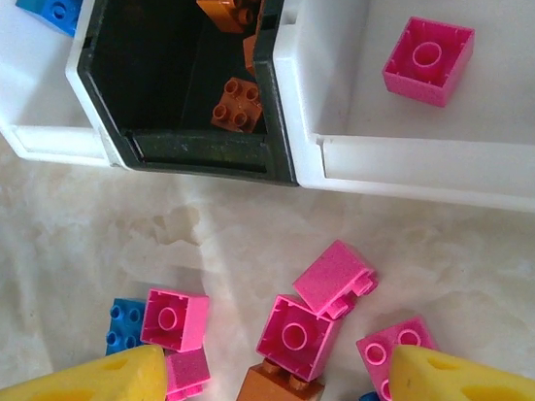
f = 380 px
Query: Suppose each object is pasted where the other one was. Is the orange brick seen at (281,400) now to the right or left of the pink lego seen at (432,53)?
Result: right
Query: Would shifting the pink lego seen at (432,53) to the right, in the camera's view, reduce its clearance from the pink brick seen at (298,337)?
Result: no
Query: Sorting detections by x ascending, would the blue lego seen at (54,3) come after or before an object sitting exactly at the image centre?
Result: before
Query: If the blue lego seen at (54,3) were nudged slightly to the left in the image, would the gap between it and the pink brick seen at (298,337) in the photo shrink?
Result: no
